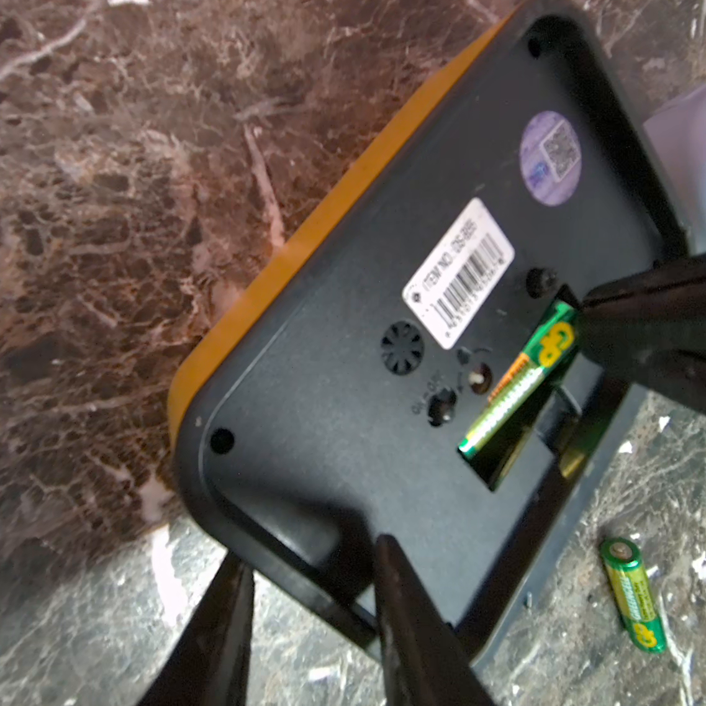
(1) From which side should air be blown at the loose battery located at (632, 595) to move it away from the photo's middle, left or right?
Solution: Left.
(2) For 'the gripper does not have the slotted battery located at (520, 381) on its ___ side' to be inaccurate in the camera view, which word goes in the blank, right or left?
Solution: Right.
(3) Looking through the camera, which side of the loose battery located at (632, 595) does the slotted battery located at (520, 381) not sit on, right or left?
Solution: Right.
(4) Consider two claims. First: the slotted battery located at (520, 381) is farther from the lens than the loose battery located at (632, 595). Second: the loose battery located at (632, 595) is farther from the lens than the slotted battery located at (520, 381). Which one is wrong, the first claim or the second claim?
Solution: The first claim.
(5) If this were one lens of a stereo pair, which would show the larger disparity between left and right images: the loose battery located at (632, 595) or the slotted battery located at (520, 381)?
Solution: The slotted battery.
